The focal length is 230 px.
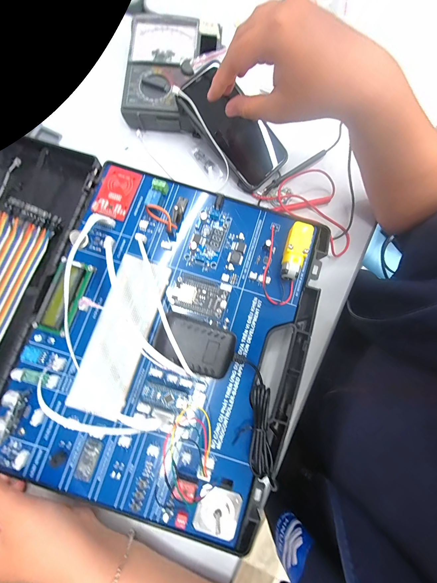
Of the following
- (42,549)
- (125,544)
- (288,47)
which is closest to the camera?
(288,47)

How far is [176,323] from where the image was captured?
0.738 feet

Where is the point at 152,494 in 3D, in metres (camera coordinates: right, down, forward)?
(-0.066, 0.203, 0.235)

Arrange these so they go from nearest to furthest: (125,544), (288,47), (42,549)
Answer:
(288,47) < (42,549) < (125,544)

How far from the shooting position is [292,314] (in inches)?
10.47

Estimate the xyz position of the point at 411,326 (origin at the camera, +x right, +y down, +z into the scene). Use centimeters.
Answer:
(15.0, 2.7, 18.2)

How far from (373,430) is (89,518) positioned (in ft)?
0.978

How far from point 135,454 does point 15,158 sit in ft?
1.253

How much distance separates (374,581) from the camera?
15.6cm

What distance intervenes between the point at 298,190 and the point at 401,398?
0.276 meters

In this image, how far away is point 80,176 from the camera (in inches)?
11.83

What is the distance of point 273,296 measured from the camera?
270 mm

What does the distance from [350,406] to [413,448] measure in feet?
0.244

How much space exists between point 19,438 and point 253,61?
0.408 meters

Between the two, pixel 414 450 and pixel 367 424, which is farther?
pixel 367 424

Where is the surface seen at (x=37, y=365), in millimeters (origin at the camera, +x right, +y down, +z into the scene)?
(-189, 77, 245)

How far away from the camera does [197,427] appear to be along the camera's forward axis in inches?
9.62

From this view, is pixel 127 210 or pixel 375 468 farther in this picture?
pixel 127 210

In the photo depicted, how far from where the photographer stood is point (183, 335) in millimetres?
224

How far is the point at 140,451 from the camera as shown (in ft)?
0.785

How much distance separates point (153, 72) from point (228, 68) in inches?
6.52

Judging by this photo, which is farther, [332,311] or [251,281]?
[332,311]

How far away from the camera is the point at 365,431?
0.236m
